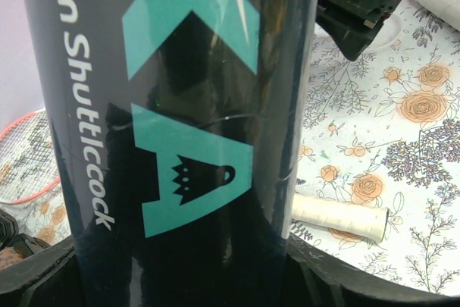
Distance from the claw tips to the tube seen at (173,76) is estimated at 10.1 cm.
